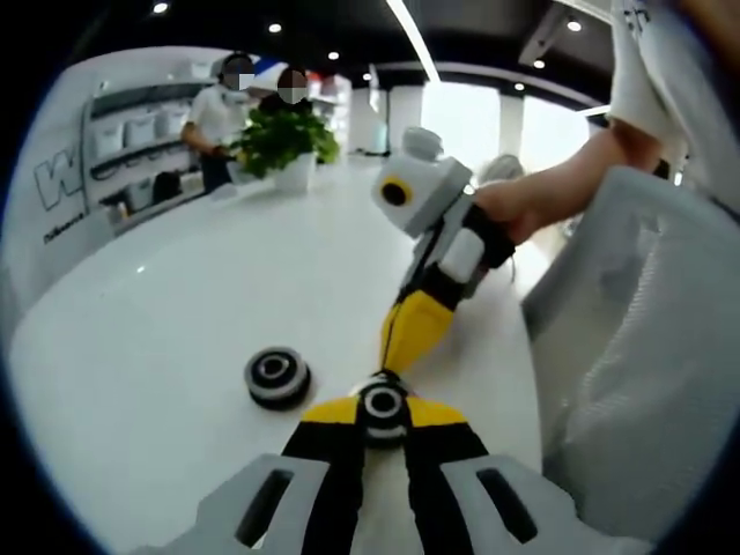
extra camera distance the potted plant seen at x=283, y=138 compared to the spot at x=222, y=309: 38 centimeters
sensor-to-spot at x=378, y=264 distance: 30 centimeters
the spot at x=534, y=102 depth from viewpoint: 316 centimeters
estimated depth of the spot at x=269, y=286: 25 centimeters
